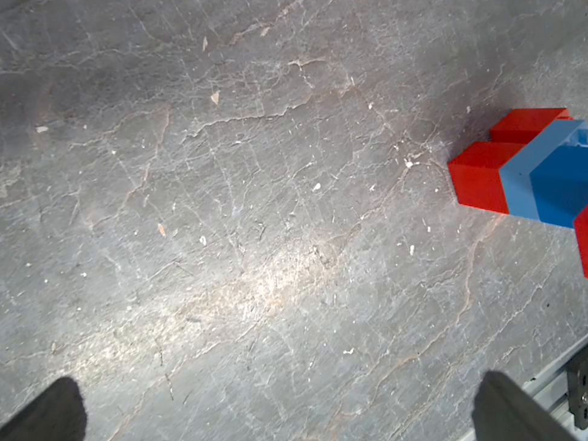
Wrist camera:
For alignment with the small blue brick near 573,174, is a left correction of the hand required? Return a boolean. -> False
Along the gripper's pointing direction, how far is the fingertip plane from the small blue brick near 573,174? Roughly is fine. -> Approx. 5 inches.
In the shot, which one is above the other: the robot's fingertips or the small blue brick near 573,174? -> The small blue brick near 573,174.
